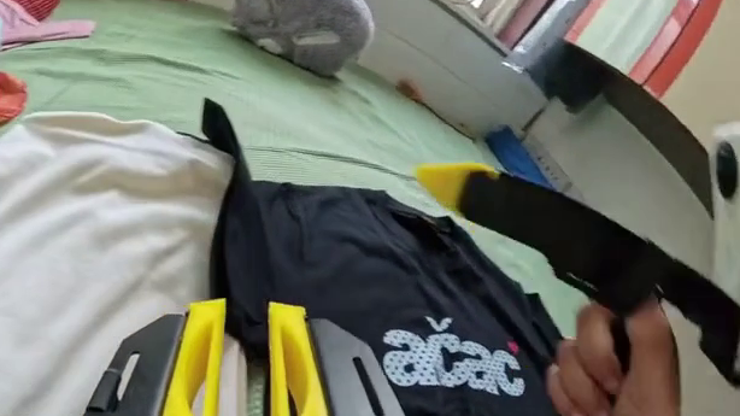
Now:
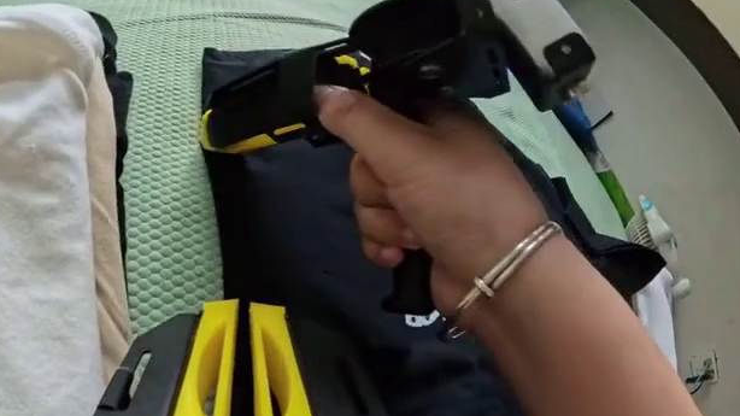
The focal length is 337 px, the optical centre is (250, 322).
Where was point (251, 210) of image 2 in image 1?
[307, 296]
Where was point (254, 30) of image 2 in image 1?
[315, 165]
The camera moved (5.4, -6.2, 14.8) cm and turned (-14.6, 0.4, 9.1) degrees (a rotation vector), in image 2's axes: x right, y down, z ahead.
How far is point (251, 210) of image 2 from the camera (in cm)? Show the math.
Same point in image 1: (307, 296)
Lens distortion: small
Without the rotation = (307, 296) rotated by (14.6, -0.4, -9.1) degrees = (296, 197)
Shift in x = 296 - 251 = 45 px
Pixels from centre = 296 - 250 = 46 px
Depth = (focal length · move right - pixels from centre · move ahead) / shift = (337 · 5.4 - 46 · 14.8) / 45 = (1819.8 - 680.8) / 45 = 1139 / 45 = 25.3 cm
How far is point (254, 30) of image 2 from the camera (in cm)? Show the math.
Same point in image 1: (315, 165)
Lens distortion: too large to triangulate
Depth ≈ 35.7 cm
